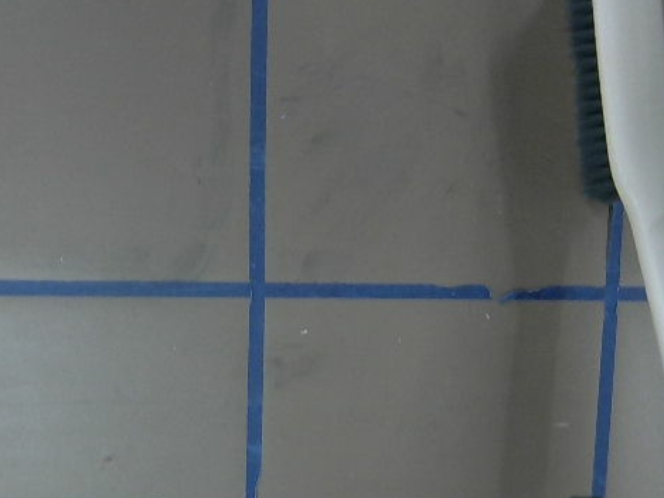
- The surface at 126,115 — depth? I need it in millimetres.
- 404 mm
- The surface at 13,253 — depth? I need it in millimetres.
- 401 mm
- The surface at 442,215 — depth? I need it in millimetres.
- 429 mm
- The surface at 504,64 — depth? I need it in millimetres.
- 427 mm
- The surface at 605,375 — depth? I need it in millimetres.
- 447 mm
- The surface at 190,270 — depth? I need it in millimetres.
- 413 mm
